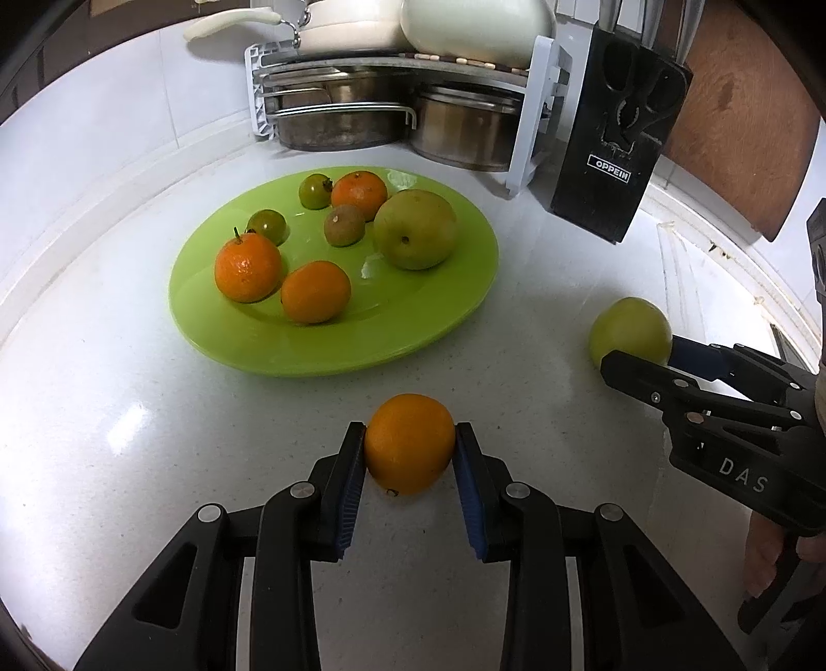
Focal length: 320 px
**Question:** Okay, the green plate at pixel (x=331, y=356) versus the lone orange: which one's closer to the camera?
**Answer:** The lone orange.

**Question:** Okay, the lime-green plate at pixel (x=413, y=341) versus the white dish rack: which one's closer to the camera?
**Answer:** The lime-green plate.

**Question:** What width must the gripper clear to close on the lone orange?
**Answer:** 3.1 centimetres.

